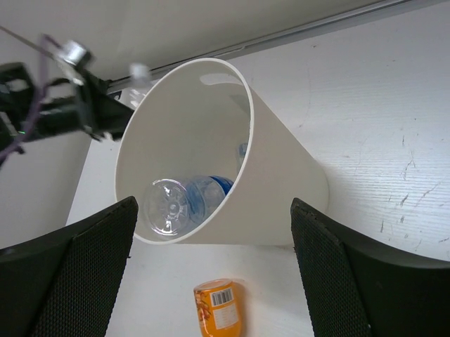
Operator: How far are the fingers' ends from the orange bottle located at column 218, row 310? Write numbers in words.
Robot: thirty-one centimetres
